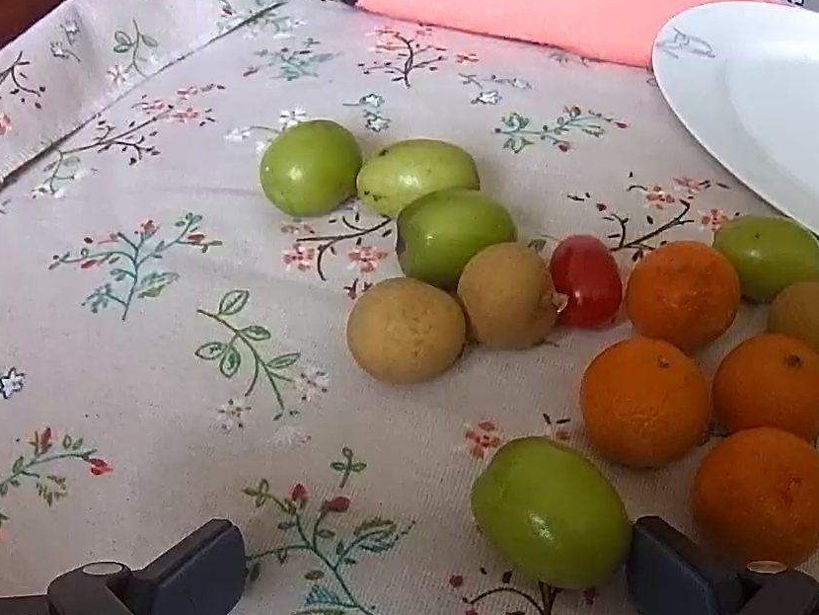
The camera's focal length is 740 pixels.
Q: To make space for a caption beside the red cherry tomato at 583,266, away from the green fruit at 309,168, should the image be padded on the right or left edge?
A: Right.
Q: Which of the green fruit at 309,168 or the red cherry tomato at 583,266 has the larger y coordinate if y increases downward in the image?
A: The red cherry tomato.
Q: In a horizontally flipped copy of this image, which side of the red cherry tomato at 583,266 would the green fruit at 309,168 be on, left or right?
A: Right.
